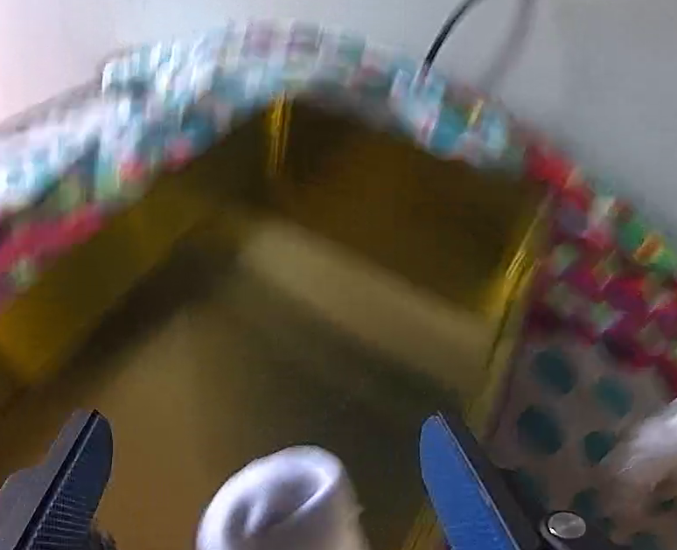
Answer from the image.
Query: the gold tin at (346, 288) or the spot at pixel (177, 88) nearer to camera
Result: gold tin at (346, 288)
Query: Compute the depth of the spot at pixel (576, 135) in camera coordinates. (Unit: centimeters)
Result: 37.2
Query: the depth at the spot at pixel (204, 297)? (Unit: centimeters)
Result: 23.3
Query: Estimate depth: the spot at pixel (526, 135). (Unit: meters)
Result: 0.343
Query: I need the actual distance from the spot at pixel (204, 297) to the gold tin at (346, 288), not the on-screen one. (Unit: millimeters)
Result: 66
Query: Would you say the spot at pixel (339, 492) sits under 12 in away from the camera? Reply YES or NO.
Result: YES
